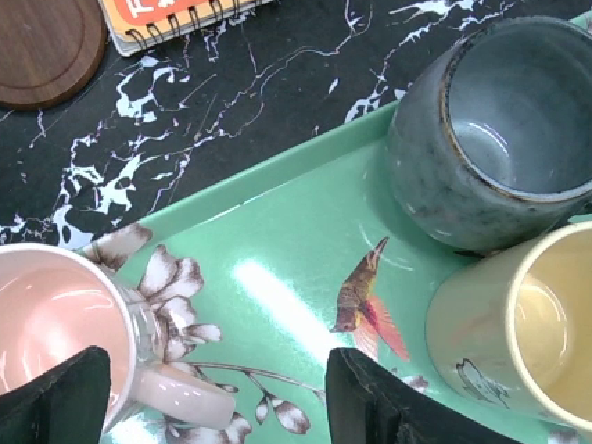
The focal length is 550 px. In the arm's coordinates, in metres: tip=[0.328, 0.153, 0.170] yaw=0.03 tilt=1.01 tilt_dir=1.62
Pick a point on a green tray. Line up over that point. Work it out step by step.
Green tray: at (259, 292)
Where the gripper would land: (232, 362)
Error right in the picture ≈ 0.015 m
Error up in the picture ≈ 0.039 m
Picture right, in the arm's axes = (cos(yaw), sin(yaw)) = (cos(0.03), sin(0.03)) = (1.000, 0.030)
Picture up, in the arm's axes = (-sin(yaw), cos(yaw)) = (-0.030, 1.000)
Move = error right × picture right + error up × picture up = 0.015 × (1.000, 0.030) + 0.039 × (-0.030, 1.000) = (0.014, 0.039) m
New position = tip + move = (0.328, 0.153) + (0.014, 0.039) = (0.342, 0.192) m
Length of the move = √(0.014² + 0.039²) = 0.041 m
Already lined up (within 0.02 m)? 0.041 ≥ 0.02, so no
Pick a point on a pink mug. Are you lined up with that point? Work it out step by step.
Pink mug: at (25, 333)
Where the gripper would land: (232, 362)
Error right in the picture ≈ -0.110 m
Error up in the picture ≈ 0.015 m
Picture right, in the arm's axes = (cos(yaw), sin(yaw)) = (cos(0.03), sin(0.03)) = (1.000, 0.030)
Picture up, in the arm's axes = (-sin(yaw), cos(yaw)) = (-0.030, 1.000)
Move = error right × picture right + error up × picture up = -0.110 × (1.000, 0.030) + 0.015 × (-0.030, 1.000) = (-0.110, 0.012) m
New position = tip + move = (0.328, 0.153) + (-0.110, 0.012) = (0.218, 0.165) m
Length of the move = √((-0.110)² + 0.012²) = 0.111 m
Lined up (within 0.02 m)? 0.111 ≥ 0.02, so no
